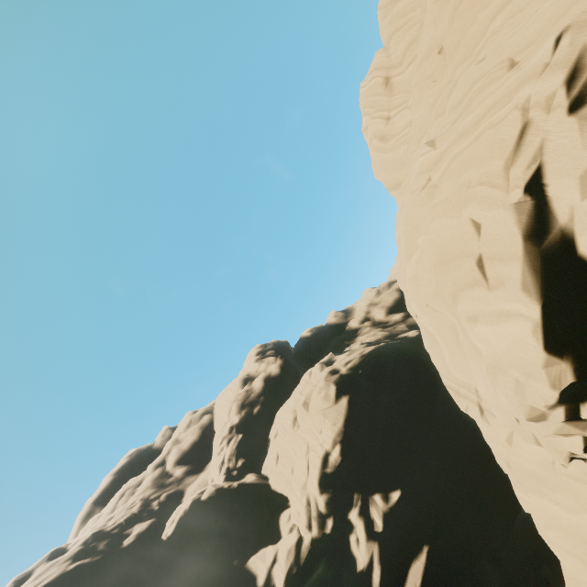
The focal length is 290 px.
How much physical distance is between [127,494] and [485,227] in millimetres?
94029

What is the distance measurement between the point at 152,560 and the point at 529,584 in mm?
55684

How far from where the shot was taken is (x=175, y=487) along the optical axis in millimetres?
68188

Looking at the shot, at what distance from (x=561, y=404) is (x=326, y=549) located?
145ft

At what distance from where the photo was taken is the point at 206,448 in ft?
248

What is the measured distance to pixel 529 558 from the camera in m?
33.8

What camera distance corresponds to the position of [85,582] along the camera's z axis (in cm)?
4853

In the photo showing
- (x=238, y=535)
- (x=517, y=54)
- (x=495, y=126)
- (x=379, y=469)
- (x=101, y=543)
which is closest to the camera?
(x=495, y=126)

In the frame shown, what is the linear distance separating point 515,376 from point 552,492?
450 inches

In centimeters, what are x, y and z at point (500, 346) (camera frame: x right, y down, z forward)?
(728, 186, 1034)

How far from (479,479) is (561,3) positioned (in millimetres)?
47618

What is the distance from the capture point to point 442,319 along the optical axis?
14.5 metres

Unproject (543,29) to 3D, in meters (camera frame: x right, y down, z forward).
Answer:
(8.06, -8.51, 9.47)

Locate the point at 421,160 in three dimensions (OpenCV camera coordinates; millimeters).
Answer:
(5889, -6100, 13508)

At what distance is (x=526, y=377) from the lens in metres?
10.1

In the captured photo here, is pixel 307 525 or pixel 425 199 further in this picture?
pixel 307 525

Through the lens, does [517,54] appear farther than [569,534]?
No

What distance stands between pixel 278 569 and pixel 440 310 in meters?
47.0

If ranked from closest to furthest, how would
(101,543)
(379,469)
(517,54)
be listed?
(517,54) → (379,469) → (101,543)

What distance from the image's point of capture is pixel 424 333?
18203 millimetres

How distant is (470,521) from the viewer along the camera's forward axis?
3653 cm

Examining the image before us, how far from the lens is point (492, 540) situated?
34.7m

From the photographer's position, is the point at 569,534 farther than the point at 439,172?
Yes
